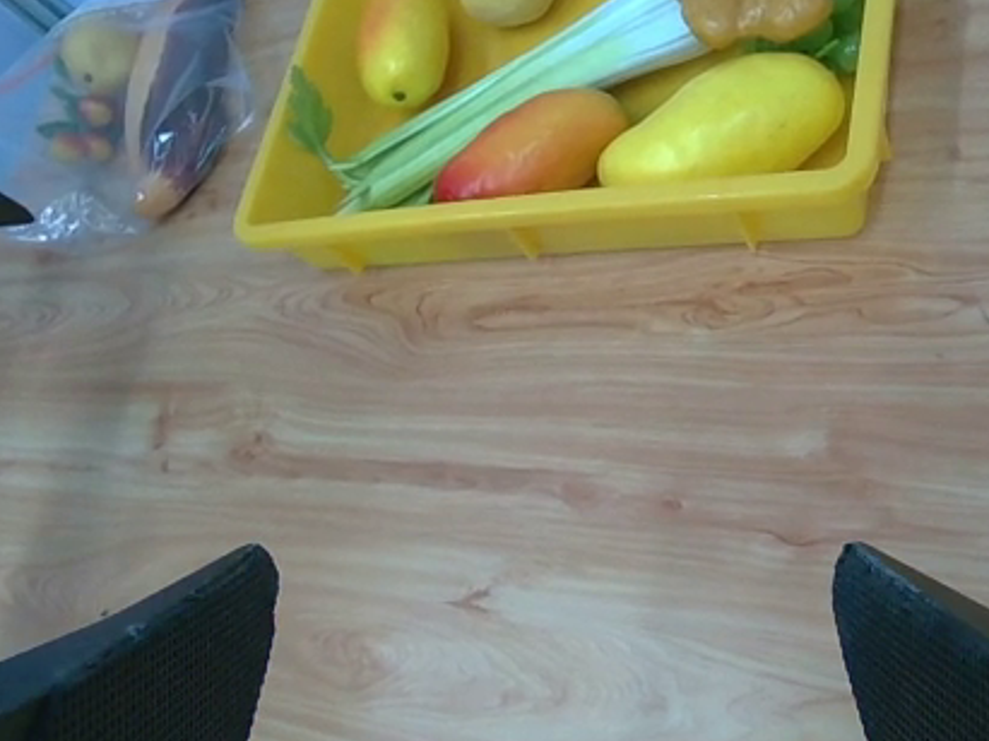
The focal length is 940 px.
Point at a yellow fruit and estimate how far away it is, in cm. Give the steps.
Pixel: (405, 25)
Endpoints: (359, 39), (448, 39)
Span in the image = 448 − 359 = 89 px
True span ≈ 5.5 cm
Distance from the camera = focal length × true span / span in the image = 940 × 5.5 / 89 = 58.1 cm
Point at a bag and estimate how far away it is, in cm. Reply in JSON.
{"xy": [109, 121], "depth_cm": 74.1}
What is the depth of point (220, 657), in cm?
12.2
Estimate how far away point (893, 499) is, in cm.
39.0
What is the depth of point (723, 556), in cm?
41.4
